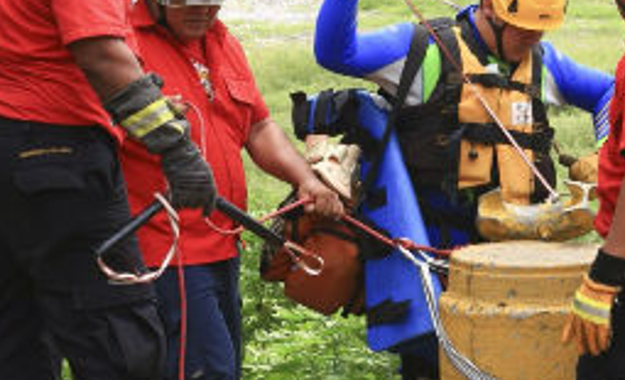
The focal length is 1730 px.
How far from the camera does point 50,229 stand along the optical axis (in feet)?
17.5

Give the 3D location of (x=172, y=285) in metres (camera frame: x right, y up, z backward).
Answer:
(-0.47, -0.32, -5.89)

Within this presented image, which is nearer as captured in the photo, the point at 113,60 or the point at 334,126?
the point at 113,60

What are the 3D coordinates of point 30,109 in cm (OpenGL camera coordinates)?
(-85, 25, -531)

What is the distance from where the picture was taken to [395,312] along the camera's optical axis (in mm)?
6456

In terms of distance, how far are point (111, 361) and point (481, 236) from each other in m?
1.75

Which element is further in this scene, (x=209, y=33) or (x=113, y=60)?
(x=209, y=33)

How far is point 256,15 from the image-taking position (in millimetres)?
8227

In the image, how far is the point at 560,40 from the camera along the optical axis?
8771 millimetres

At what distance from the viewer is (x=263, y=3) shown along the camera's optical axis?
8295mm

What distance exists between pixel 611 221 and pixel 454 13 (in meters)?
1.65

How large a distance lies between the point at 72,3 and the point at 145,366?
1141 mm

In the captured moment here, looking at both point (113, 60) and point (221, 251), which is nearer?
point (113, 60)

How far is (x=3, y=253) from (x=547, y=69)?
2280 mm

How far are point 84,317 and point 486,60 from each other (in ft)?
6.60

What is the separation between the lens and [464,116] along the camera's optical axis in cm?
650

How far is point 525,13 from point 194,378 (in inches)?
71.3

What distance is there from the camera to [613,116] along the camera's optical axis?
18.2ft

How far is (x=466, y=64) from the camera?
21.4 feet

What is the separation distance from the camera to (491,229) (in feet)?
21.2

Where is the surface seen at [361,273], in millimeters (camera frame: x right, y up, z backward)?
(188, -319, -6628)
